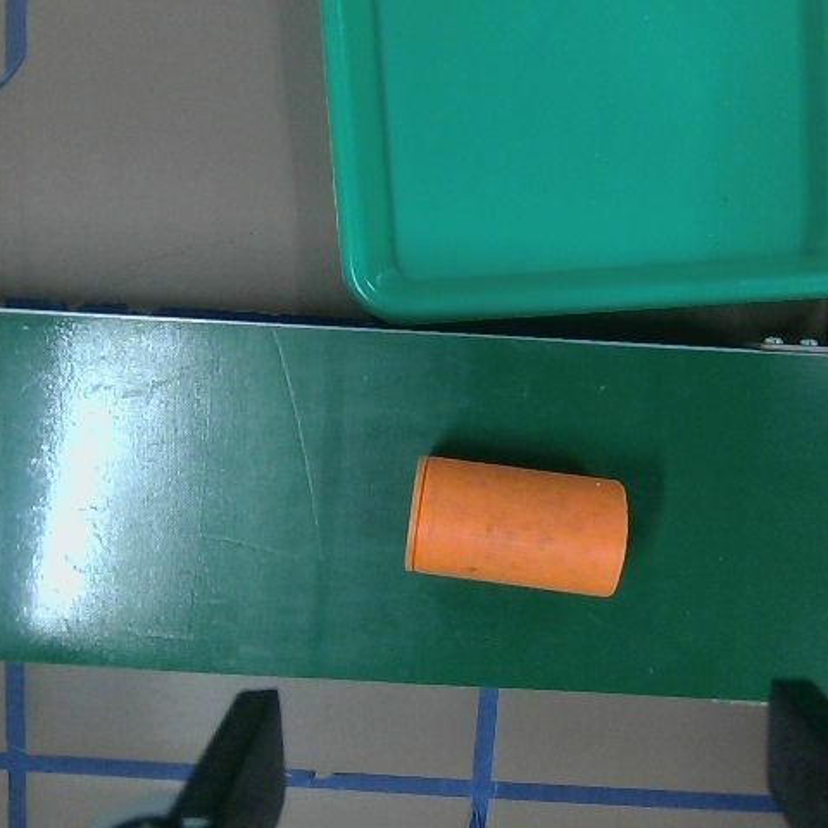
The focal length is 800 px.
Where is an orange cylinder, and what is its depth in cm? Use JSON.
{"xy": [501, 525], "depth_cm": 30.6}
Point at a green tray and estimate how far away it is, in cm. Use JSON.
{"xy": [547, 156], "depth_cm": 37.7}
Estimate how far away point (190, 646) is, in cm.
34.2
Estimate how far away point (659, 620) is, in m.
0.343
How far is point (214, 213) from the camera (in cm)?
38.5
